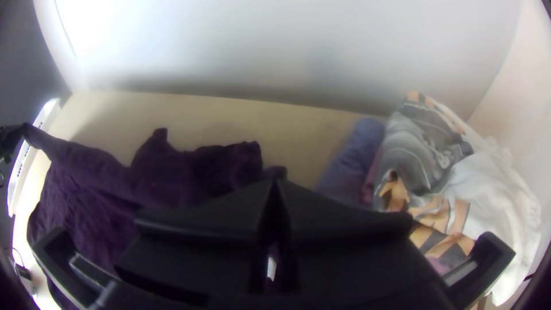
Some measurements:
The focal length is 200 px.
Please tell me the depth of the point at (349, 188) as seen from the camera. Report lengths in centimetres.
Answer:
20.7 centimetres
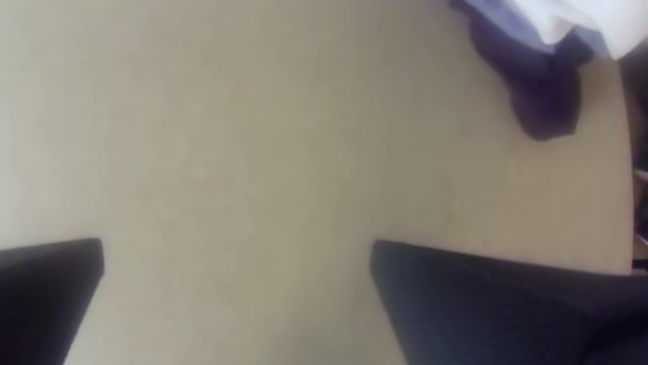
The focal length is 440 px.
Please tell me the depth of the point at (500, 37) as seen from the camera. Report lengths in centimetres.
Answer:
26.7 centimetres
